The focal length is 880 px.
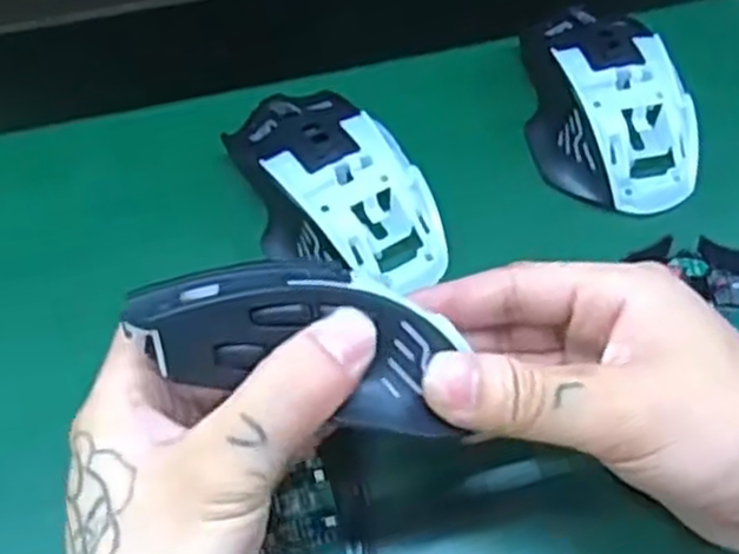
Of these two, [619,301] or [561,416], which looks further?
[619,301]

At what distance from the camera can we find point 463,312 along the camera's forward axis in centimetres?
29.0

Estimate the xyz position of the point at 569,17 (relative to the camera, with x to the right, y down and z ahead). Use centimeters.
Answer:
(9.7, -12.5, 42.2)

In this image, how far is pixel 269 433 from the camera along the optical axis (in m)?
0.22

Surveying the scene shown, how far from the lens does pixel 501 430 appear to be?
0.24 metres

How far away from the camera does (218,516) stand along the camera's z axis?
220 millimetres

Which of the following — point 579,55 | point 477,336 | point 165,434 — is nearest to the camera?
point 165,434

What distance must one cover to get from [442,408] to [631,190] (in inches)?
7.43

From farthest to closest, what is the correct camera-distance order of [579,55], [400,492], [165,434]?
[579,55]
[400,492]
[165,434]

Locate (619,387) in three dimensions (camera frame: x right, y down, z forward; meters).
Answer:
(0.068, 0.030, 0.240)

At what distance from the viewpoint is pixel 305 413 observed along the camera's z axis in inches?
8.81

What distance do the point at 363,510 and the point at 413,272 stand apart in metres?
0.10

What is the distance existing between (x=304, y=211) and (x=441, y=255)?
0.06 m

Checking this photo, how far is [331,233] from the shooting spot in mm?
353

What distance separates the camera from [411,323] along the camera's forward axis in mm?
247

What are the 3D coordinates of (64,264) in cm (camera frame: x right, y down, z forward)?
(-18.0, -0.7, 52.0)

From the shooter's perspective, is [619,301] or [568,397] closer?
[568,397]

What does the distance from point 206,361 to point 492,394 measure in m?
0.08

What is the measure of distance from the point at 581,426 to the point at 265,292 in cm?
9.3

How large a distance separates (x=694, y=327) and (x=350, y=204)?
0.502 feet

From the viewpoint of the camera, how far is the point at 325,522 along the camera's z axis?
315mm

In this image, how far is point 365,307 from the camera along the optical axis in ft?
0.79

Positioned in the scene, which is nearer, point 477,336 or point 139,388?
point 139,388
